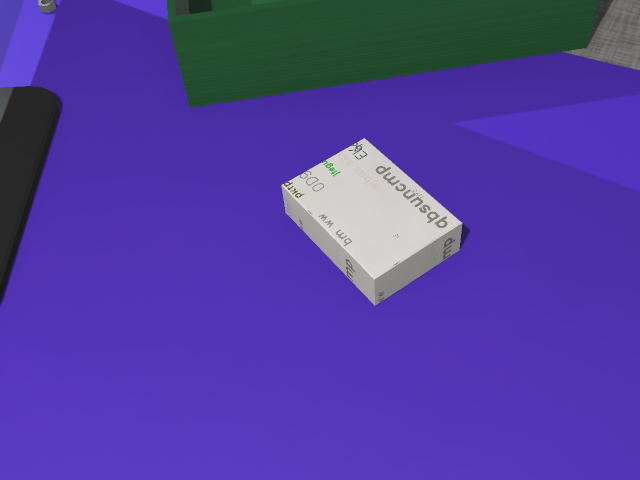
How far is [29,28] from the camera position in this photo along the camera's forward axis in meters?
0.663

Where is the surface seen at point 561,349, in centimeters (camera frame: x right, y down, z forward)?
(13.3, 6.0, 43.9)

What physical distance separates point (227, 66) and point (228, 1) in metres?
0.126

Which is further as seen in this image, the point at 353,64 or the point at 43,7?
the point at 43,7

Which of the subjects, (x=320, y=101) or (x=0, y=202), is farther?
(x=320, y=101)

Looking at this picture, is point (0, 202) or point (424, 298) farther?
point (0, 202)

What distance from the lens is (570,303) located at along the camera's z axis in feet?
1.500

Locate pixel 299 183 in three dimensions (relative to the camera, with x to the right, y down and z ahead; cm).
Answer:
(-1.3, -3.5, 49.3)

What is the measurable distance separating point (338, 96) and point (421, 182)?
4.10 inches

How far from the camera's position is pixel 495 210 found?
0.505 metres

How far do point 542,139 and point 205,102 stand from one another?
0.241m

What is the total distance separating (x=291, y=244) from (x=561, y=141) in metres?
0.198

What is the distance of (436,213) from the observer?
1.544 ft

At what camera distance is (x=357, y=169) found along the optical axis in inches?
19.58

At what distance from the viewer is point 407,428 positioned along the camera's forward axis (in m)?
0.416

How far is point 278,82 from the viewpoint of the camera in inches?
22.84

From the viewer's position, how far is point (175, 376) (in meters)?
0.445
